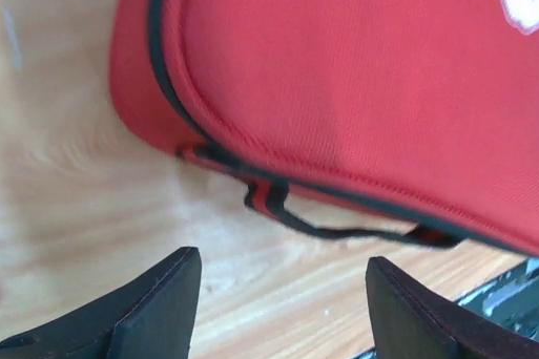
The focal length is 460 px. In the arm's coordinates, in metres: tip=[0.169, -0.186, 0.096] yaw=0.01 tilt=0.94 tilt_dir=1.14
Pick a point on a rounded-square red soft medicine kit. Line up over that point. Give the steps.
Rounded-square red soft medicine kit: pixel (376, 86)
Where the gripper would land: (193, 233)
Error right in the image ≈ 0.025 m
Error up in the image ≈ 0.057 m
Image right, in the arm's axes = (cos(yaw), sin(yaw)) = (cos(0.01), sin(0.01)) = (1.000, 0.010)
Image up, in the arm's axes = (-sin(yaw), cos(yaw)) = (-0.010, 1.000)
Move = error right × image right + error up × image up = 0.025 × (1.000, 0.010) + 0.057 × (-0.010, 1.000) = (0.024, 0.057) m
Goal = tip + move = (0.169, -0.186) + (0.024, 0.057) = (0.193, -0.129) m
Distance to move = √(0.024² + 0.057²) = 0.062 m
Lined up already (within 0.02 m)? 0.062 ≥ 0.02, so no
